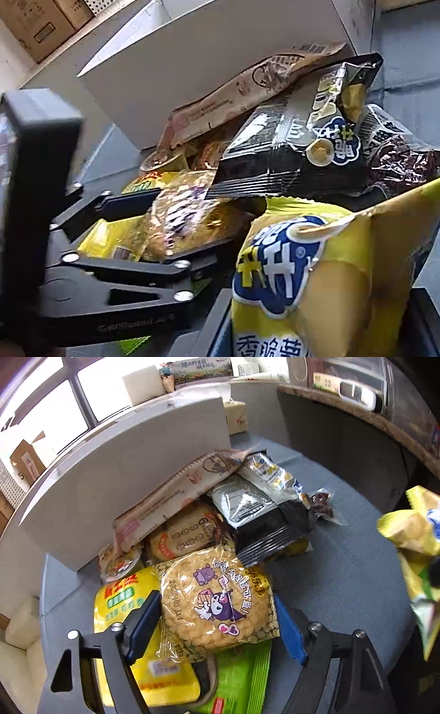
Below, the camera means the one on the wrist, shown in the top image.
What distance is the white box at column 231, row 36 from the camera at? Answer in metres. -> 0.320
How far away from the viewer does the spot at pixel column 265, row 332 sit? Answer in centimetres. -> 9.6
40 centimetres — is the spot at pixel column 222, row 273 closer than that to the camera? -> Yes
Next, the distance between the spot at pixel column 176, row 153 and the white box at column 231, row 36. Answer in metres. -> 0.112
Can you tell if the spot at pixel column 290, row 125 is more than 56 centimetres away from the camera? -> No
